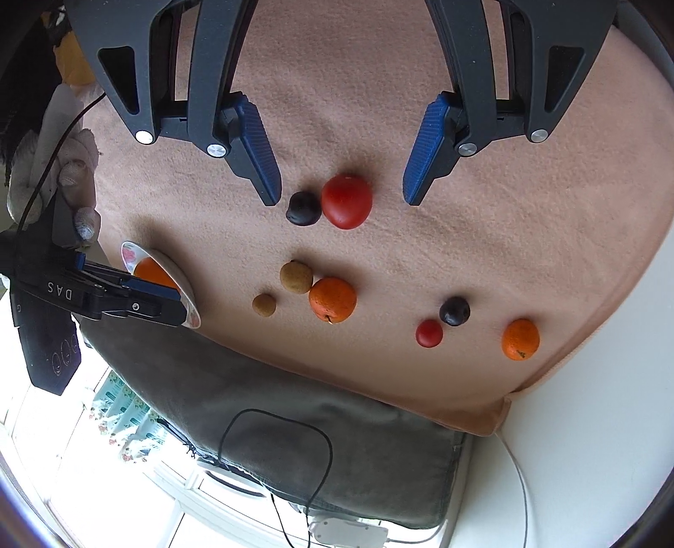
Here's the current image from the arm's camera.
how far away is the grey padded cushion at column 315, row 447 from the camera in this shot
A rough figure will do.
29 cm.

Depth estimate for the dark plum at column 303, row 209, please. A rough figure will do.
17 cm.

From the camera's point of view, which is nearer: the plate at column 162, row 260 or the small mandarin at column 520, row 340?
The small mandarin.

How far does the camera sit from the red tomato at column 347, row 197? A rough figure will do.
14 cm.

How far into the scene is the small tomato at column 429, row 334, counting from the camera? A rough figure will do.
21 cm.

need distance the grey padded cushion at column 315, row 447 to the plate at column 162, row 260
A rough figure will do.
32 cm.

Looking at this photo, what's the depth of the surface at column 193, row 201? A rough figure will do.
21 cm.

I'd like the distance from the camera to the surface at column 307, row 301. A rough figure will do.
26 cm.

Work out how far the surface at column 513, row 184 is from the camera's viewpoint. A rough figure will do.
12 cm.

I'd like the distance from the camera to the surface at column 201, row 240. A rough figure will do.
25 cm.

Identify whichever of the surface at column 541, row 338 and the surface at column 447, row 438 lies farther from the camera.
The surface at column 447, row 438.

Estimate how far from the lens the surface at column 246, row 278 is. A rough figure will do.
27 cm.

